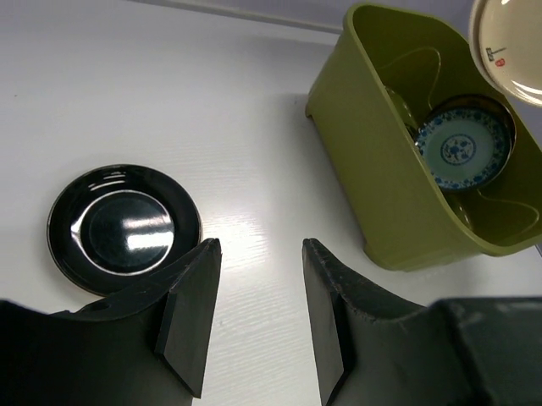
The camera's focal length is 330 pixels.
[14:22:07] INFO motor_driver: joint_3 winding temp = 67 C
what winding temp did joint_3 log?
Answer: 67 C
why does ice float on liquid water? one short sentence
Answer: Ice is less dense than liquid water because its molecules are spaced further apart in the crystal.
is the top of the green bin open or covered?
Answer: open, no lid
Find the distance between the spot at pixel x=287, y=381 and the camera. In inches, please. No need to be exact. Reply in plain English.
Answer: 14 inches, roughly.
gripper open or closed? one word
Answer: Open
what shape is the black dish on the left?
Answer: It's round, with a raised rim.
